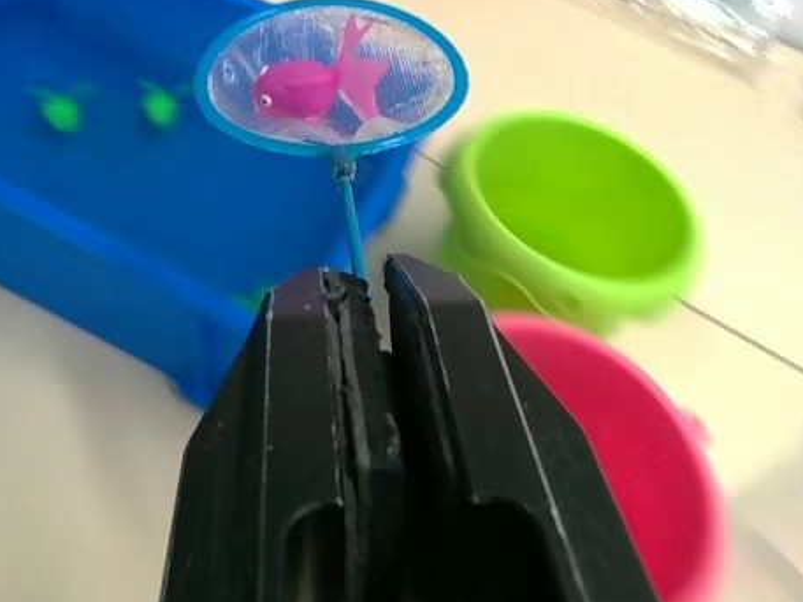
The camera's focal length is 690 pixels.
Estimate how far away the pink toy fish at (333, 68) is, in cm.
20.8
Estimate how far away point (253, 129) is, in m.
0.19
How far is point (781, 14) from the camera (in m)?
0.60
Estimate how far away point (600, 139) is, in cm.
32.5
